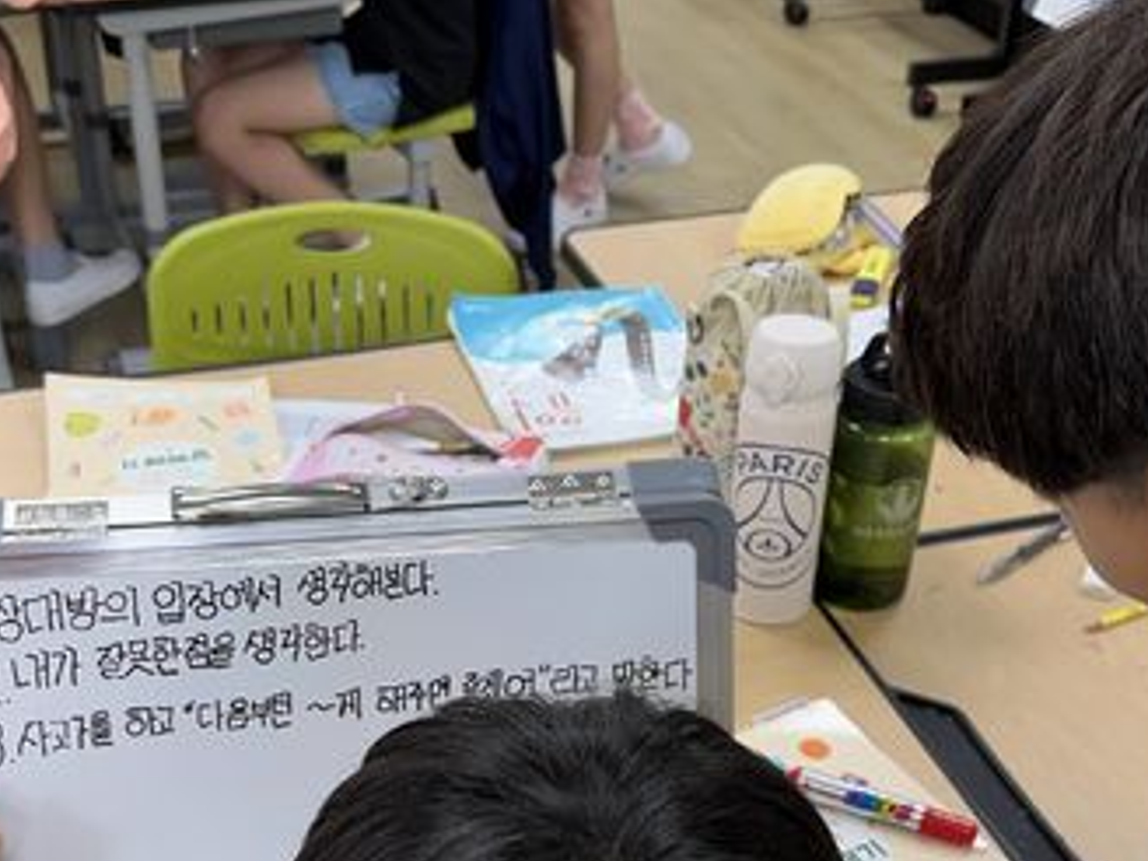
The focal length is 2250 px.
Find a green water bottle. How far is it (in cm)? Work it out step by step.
Location: (873, 488)
Opposite edges: (862, 607), (883, 337)
Size in pixels = √((883 − 862)² + (607 − 337)²) = 271 px
Real size ≈ 18.3 cm
Depth = focal length × real size ÷ size in pixels = 2250 × 18.3 ÷ 271 = 151.9 cm
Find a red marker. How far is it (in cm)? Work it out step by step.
Location: (883, 806)
Opposite edges: (789, 775), (978, 838)
Size in pixels = √((978 − 789)² + (838 − 775)²) = 199 px
Real size ≈ 12.0 cm
Depth = focal length × real size ÷ size in pixels = 2250 × 12.0 ÷ 199 = 135.7 cm
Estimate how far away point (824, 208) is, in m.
1.897
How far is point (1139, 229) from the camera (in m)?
1.012
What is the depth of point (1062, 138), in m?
1.033
